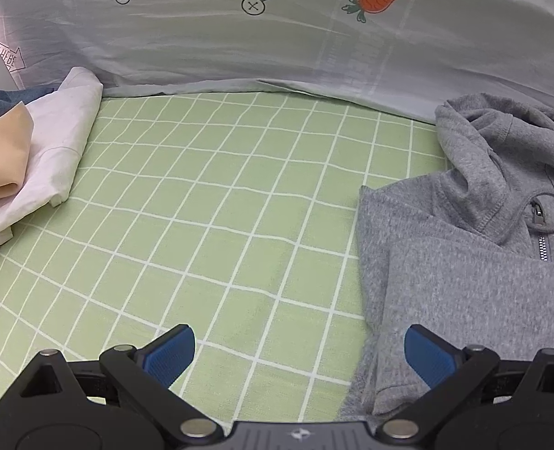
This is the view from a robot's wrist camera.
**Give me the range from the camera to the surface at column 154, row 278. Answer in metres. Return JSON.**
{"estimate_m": 0.257}

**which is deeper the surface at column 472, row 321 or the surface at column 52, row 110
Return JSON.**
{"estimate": "surface at column 52, row 110"}

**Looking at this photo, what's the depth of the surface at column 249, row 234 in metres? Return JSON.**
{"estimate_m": 0.274}

